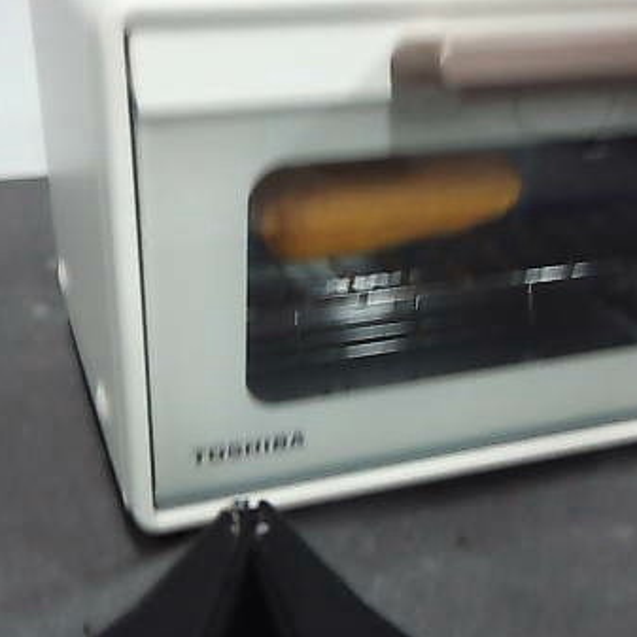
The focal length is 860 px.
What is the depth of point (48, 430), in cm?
40.0
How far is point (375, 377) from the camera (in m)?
0.310
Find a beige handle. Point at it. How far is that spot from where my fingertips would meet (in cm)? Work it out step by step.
Where the fingertips would meet: at (255, 562), depth ≈ 12.3 cm
Beige handle: at (488, 61), depth ≈ 23.1 cm
Ahead = object depth - fingertip depth = 23.1 - 12.3 = 10.8 cm
Right of the fingertips ≈ 6.3 cm
Down from the fingertips ≈ -10.9 cm
Distance = sqrt(ahead^2 + right^2 + down^2) = sqrt(10.8^2 + 6.3^2 + (-10.9)^2) = 16.6 cm
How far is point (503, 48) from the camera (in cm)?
23.2
